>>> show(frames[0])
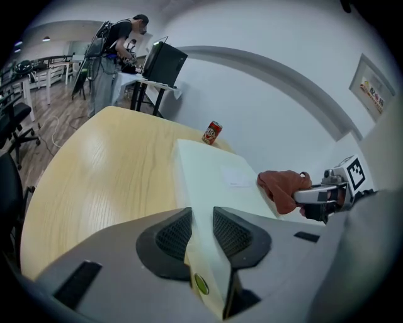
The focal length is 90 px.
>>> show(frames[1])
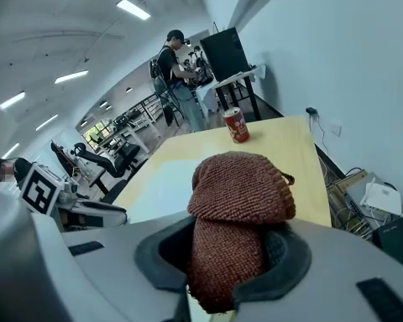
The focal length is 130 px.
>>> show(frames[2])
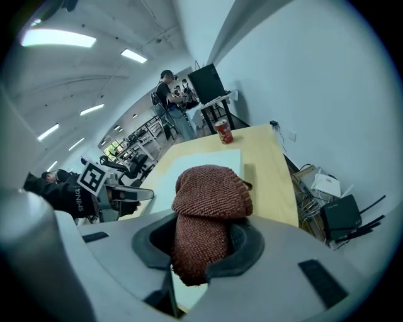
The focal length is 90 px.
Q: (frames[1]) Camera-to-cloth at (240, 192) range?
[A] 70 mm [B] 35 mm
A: [A] 70 mm
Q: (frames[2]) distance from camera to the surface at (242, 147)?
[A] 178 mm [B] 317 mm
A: [B] 317 mm
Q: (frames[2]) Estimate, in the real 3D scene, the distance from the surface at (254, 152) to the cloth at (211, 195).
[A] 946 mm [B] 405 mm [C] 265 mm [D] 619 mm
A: [C] 265 mm
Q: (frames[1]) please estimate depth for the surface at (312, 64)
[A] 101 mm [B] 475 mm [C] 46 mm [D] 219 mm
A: [B] 475 mm
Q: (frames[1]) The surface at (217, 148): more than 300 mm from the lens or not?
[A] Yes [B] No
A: [A] Yes
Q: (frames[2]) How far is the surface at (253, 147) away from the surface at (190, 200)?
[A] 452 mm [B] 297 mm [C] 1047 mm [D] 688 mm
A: [B] 297 mm
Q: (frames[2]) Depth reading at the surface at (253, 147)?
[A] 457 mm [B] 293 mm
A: [B] 293 mm
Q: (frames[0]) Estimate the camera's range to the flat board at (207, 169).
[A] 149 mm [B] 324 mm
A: [A] 149 mm
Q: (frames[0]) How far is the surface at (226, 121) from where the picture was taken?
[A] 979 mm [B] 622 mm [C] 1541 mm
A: [A] 979 mm
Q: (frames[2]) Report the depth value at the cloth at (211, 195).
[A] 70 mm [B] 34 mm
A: [A] 70 mm
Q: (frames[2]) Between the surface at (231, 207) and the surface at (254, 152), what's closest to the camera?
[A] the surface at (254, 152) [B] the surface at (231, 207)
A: [B] the surface at (231, 207)
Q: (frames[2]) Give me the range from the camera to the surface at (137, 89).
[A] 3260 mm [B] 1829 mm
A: [A] 3260 mm
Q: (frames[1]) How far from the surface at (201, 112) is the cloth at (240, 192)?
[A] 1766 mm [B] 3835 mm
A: [A] 1766 mm
